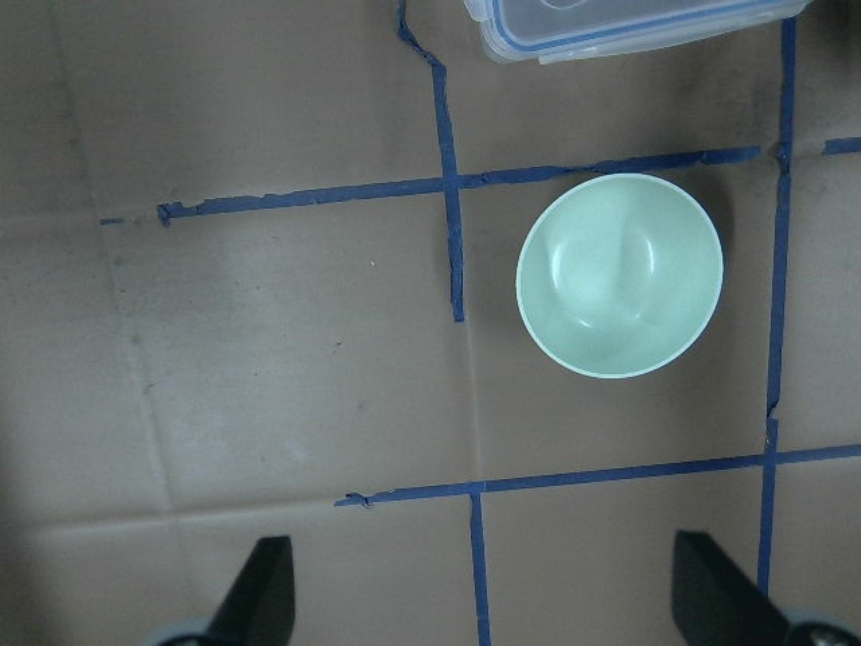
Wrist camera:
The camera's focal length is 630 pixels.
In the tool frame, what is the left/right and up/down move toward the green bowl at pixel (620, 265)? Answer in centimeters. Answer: 12.2 to the right, 6.6 up
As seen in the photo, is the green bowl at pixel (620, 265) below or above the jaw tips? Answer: above
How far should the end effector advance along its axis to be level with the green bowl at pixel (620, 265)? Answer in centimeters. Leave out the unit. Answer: 29.9
